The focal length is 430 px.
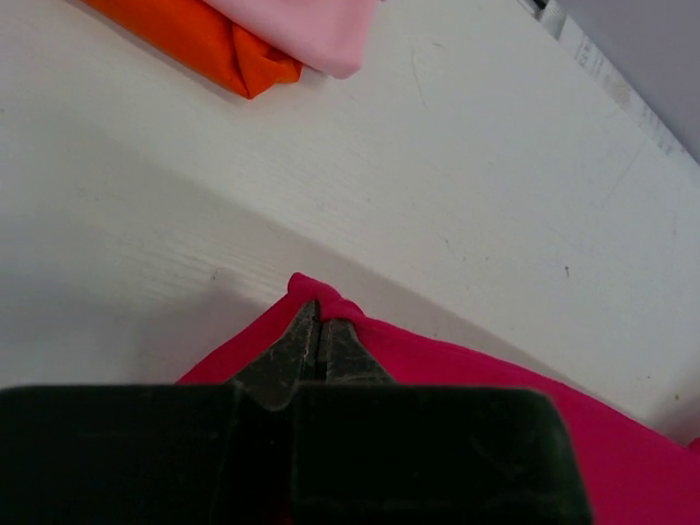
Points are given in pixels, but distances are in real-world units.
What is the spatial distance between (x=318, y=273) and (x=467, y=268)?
11.0 centimetres

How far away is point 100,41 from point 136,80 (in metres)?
0.021

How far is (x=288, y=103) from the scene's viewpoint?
230mm

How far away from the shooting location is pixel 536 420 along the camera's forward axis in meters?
0.032

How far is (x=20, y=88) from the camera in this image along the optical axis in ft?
0.572

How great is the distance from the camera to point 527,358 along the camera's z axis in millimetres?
312

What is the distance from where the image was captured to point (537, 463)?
31 mm

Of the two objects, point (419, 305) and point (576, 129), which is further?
point (576, 129)

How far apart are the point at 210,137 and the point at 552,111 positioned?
271 mm

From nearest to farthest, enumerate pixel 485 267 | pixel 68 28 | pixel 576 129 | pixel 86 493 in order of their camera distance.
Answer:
pixel 86 493 < pixel 68 28 < pixel 485 267 < pixel 576 129

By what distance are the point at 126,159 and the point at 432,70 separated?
0.644 feet

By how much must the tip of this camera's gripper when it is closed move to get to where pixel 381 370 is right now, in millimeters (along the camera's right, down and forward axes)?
(13, 4, -61)

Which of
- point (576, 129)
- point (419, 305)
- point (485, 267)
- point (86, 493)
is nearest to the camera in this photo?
point (86, 493)

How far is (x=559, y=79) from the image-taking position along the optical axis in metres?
0.343

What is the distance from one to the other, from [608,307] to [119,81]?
1.274ft

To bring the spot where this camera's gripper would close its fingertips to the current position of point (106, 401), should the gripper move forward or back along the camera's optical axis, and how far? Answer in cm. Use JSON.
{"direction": "back", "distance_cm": 11.6}

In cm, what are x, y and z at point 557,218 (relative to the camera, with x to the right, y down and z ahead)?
(16.9, -3.8, 33.4)

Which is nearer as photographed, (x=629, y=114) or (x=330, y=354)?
(x=330, y=354)

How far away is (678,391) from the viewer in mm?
413

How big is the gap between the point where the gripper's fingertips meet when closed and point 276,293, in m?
0.080

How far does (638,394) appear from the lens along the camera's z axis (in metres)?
0.380

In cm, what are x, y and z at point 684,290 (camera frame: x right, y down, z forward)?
(34.3, 2.4, 42.6)

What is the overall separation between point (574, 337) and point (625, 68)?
0.262 meters

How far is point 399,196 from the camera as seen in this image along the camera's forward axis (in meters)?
0.263

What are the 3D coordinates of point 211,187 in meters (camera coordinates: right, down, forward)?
(-0.064, -0.039, 0.210)

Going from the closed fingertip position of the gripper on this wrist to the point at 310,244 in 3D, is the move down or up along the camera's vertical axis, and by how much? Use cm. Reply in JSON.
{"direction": "up", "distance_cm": 2.9}

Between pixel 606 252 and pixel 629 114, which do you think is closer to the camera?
pixel 606 252
